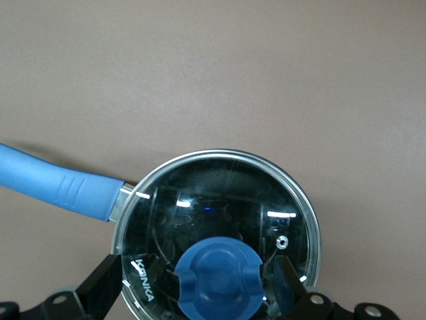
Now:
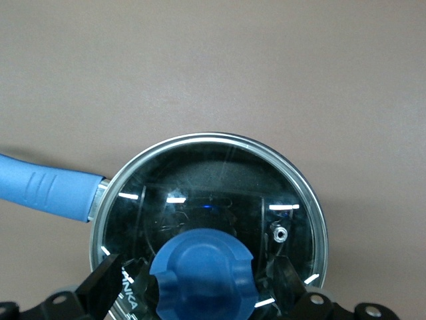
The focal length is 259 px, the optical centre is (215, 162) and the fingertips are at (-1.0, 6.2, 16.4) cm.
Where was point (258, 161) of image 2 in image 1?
[262, 173]
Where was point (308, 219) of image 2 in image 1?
[305, 227]
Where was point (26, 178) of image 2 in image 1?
[58, 180]
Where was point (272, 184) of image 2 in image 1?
[272, 193]
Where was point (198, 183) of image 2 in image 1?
[205, 189]
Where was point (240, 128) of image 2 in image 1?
[246, 140]
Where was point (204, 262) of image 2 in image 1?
[220, 265]
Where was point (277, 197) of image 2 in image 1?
[275, 205]
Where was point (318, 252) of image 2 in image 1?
[312, 257]
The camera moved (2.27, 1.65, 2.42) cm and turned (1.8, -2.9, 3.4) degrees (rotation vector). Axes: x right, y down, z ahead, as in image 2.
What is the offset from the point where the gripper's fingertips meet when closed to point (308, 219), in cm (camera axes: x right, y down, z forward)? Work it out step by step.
Same point in image 1: (305, 227)
Lens distortion: small
Corrected for the turn = (305, 227) rotated by (-1.8, 2.9, -3.4) degrees = (325, 231)
Shift in x = 325 - 308 = 17 px
Pixels from centre = 325 - 215 = 110 px
Depth = (focal length * move right - pixels from centre * move ahead) / shift = (259 * 2.27 - 110 * 2.42) / 17 = (587.93 - 266.2) / 17 = 321.73 / 17 = 18.9 cm
Right of the camera = (x - centre x) * depth / focal length = (308 - 215) * 18.9 / 259 = 6.8 cm
Down from the camera = (y - centre y) * depth / focal length = (219 - 162) * 18.9 / 259 = 4.2 cm
From the fingertips = (right, down, depth) - fingertips = (6.8, 4.2, 18.9) - (-1.0, 6.2, 16.4) = (7.8, -2.0, 2.5) cm
Would closing now pinch that exact spot? no
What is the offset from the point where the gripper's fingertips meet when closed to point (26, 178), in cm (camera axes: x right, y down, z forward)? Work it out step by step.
Same point in image 1: (58, 180)
Lens distortion: small
Corrected for the turn = (58, 180) rotated by (-1.8, 2.9, -3.4) degrees = (76, 196)
Shift in x = 76 - 26 = 50 px
Pixels from centre = 76 - 215 = -139 px
Depth = (focal length * move right - pixels from centre * move ahead) / shift = (259 * 2.27 - (-139) * 2.42) / 50 = (587.93 - (-336.38)) / 50 = 924.31 / 50 = 18.5 cm
Right of the camera: about -13.7 cm
Down from the camera: about 1.1 cm
From the fingertips = (right, down, depth) - fingertips = (-13.7, 1.1, 18.5) - (-1.0, 6.2, 16.4) = (-12.7, -5.1, 2.1) cm
Would closing now pinch that exact spot? no
